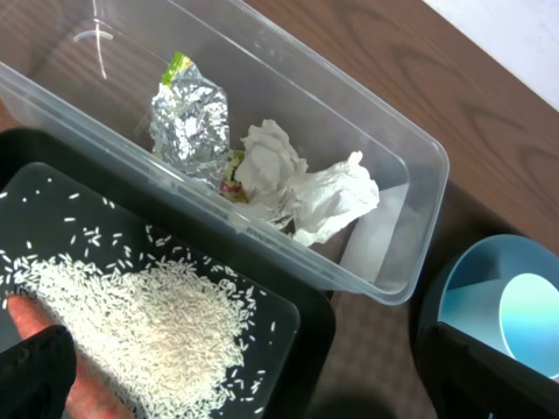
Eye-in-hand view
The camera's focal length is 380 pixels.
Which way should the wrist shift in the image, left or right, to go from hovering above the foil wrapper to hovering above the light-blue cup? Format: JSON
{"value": "right"}
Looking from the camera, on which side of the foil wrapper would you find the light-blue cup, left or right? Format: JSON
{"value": "right"}
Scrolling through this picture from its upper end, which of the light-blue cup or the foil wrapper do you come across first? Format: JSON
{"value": "the foil wrapper"}
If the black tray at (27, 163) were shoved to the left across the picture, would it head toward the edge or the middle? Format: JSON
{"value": "the edge"}
